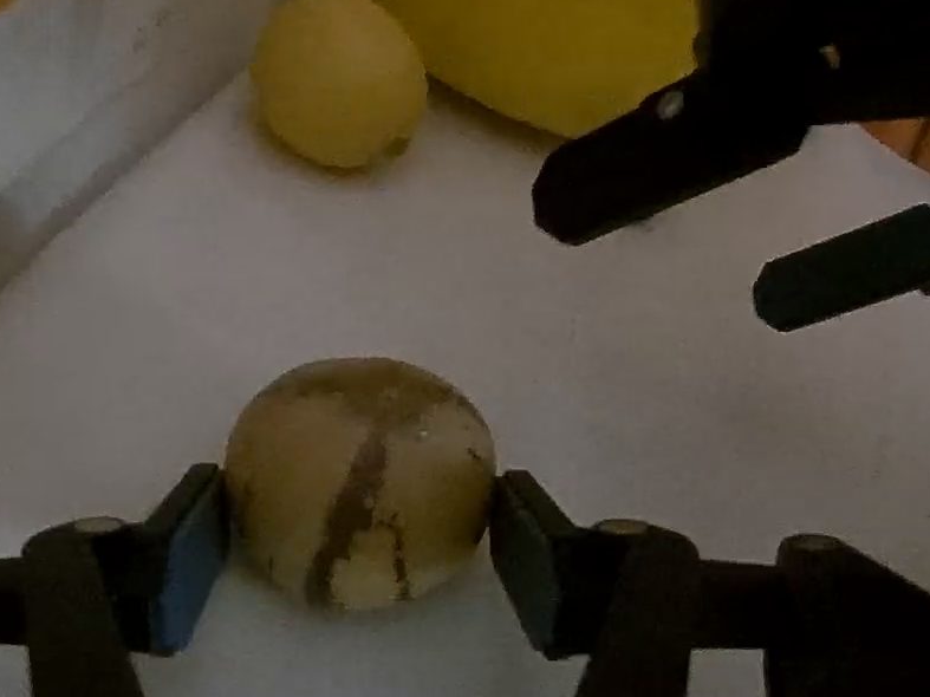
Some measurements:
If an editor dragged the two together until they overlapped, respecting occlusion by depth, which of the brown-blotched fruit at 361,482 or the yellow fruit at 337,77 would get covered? The yellow fruit
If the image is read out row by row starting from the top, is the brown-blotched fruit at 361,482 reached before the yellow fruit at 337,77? No
